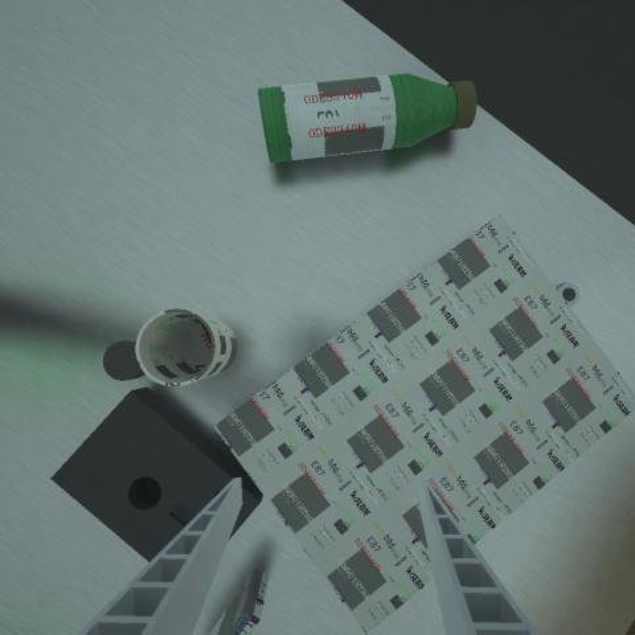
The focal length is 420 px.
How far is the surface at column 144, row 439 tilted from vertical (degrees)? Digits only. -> 90
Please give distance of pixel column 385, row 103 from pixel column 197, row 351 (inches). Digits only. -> 8.1
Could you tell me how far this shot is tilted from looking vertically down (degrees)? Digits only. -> 4
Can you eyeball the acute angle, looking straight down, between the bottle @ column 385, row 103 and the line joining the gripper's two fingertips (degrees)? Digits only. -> 9
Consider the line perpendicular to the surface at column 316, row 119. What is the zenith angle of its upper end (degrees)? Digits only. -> 26
